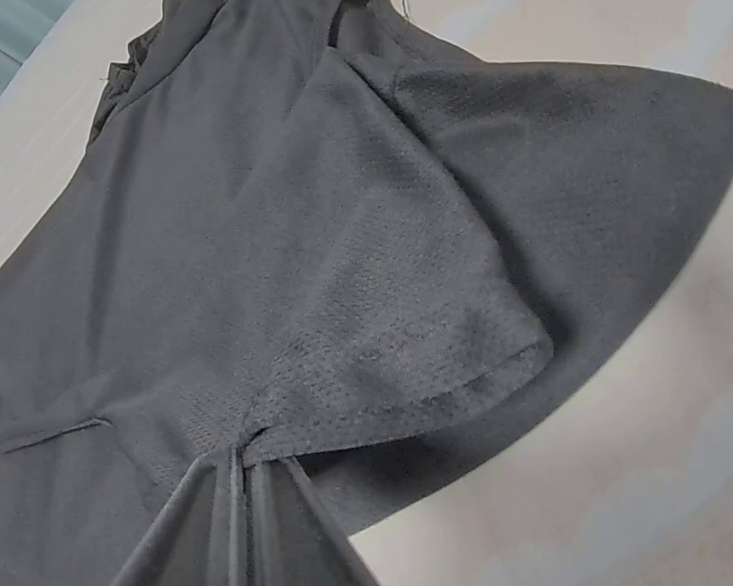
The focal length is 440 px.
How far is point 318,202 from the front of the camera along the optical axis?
14.2 cm

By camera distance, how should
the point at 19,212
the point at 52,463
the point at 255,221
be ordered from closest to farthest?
the point at 255,221 < the point at 52,463 < the point at 19,212

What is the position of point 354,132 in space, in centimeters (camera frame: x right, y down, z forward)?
(-0.2, -5.1, 13.7)

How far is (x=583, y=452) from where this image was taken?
0.099 meters

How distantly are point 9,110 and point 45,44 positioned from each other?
24.6 cm

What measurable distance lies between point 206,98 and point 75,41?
0.563 metres

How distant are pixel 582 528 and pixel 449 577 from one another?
0.032 m

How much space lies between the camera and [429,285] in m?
0.114

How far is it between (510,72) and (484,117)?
1.5 centimetres

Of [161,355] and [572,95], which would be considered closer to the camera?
[572,95]

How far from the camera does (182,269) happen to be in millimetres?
177

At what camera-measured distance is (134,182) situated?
23.3cm

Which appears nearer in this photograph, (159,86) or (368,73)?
(368,73)

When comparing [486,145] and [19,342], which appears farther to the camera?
[19,342]

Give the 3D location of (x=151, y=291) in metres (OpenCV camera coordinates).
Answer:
(-0.097, 0.001, 0.186)

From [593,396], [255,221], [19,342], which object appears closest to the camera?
[593,396]

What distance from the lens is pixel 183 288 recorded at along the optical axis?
0.557 ft

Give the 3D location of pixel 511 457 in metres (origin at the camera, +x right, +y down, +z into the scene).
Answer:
(0.036, 0.039, 0.106)

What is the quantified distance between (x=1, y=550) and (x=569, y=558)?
25.8 centimetres

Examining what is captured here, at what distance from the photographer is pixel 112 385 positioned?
0.170 metres

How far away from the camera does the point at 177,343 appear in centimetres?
16.0

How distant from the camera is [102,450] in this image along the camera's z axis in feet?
0.546

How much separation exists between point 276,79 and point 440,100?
105 millimetres
